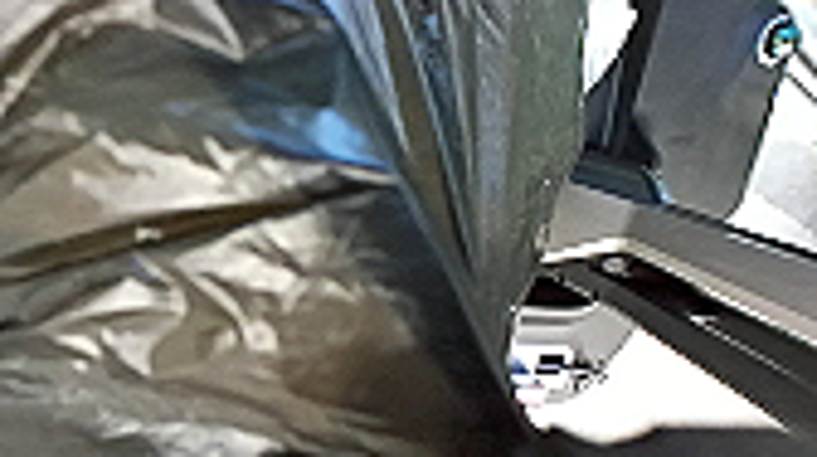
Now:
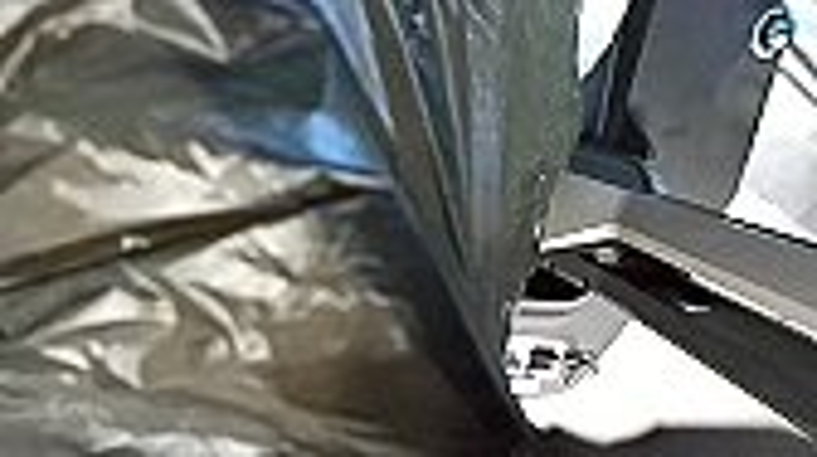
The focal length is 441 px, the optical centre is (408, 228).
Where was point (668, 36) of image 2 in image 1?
[673, 46]
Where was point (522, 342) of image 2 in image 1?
[528, 351]
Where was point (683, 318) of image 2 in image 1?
[688, 327]
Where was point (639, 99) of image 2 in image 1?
[644, 108]
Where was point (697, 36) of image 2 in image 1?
[702, 46]
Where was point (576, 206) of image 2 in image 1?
[583, 218]
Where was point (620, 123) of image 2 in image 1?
[625, 133]
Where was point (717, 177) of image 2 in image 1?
[722, 186]
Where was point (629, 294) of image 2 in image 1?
[635, 304]
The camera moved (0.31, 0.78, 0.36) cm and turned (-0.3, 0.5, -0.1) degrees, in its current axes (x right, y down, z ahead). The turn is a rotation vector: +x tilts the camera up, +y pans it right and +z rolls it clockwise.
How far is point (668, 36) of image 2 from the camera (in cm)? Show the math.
Same point in image 1: (673, 46)
Lens distortion: small
Corrected for the turn = (673, 46) rotated by (0.3, -0.5, 0.1) degrees = (669, 45)
Shift in y = 45 − 36 = 9 px, too small to triangulate
Depth by eye ≈ 48.2 cm
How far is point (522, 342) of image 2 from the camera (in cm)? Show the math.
Same point in image 1: (528, 351)
Lens distortion: small
Corrected for the turn = (528, 351) rotated by (0.3, -0.5, 0.1) degrees = (523, 348)
Shift in y = 348 − 342 = 6 px, too small to triangulate
Depth by eye ≈ 51.3 cm
